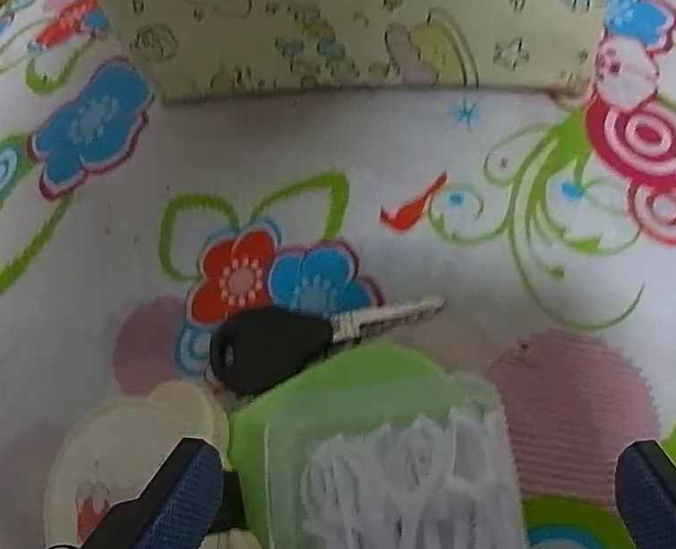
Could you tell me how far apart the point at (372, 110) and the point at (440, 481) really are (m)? Straight line: 0.153 m.
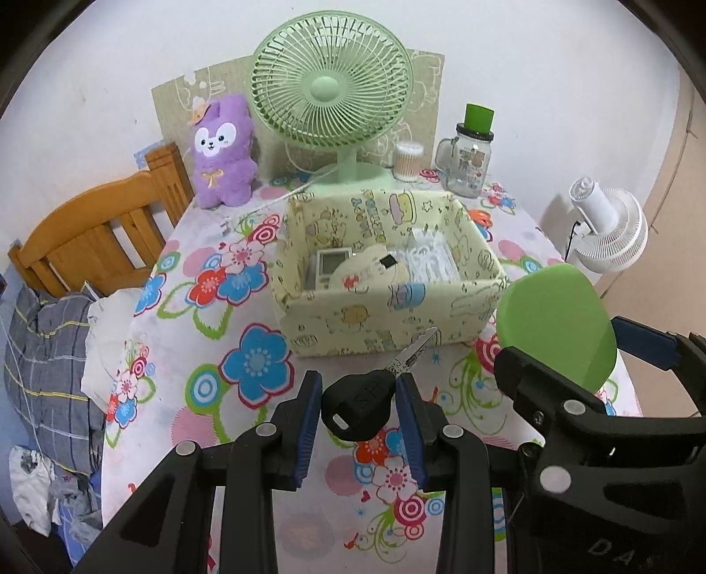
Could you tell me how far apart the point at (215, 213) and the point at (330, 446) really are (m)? Straight line: 0.454 m.
